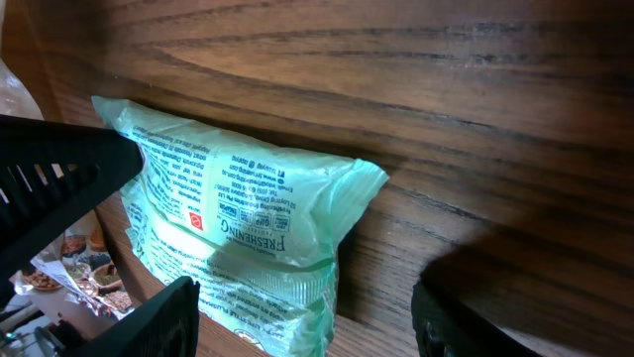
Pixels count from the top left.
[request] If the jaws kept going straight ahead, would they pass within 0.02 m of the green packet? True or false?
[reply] False
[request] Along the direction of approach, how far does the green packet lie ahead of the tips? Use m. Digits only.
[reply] 0.01
